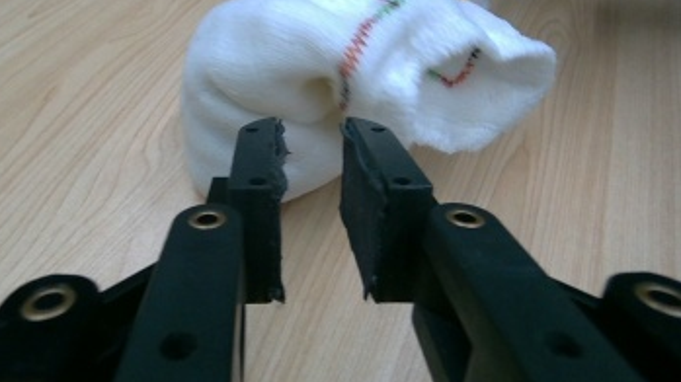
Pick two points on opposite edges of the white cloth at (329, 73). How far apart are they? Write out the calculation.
Physical size ≈ 11.6 cm
Edge pixels: (182, 113), (510, 25)
Size in pixels = √((510 - 182)² + (113 - 25)²) = 340 px
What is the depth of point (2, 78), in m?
0.234
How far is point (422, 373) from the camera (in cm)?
14.7
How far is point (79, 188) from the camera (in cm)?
19.2
